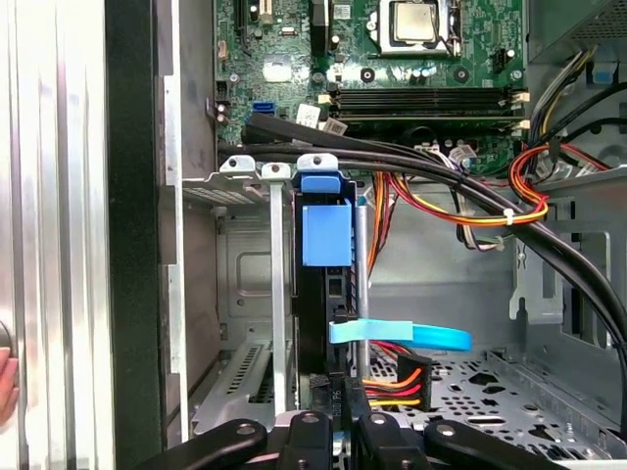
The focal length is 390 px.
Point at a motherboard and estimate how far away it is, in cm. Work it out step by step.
Pixel: (418, 72)
Edge pixels: (217, 87), (523, 87)
Span in pixels = 523 - 217 = 306 px
Actual span ~ 24.4 cm
Depth = focal length * actual span / span in pixels = 390 * 24.4 / 306 = 31.1 cm
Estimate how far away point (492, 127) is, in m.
0.296
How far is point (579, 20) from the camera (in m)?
0.257
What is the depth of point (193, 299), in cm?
24.8
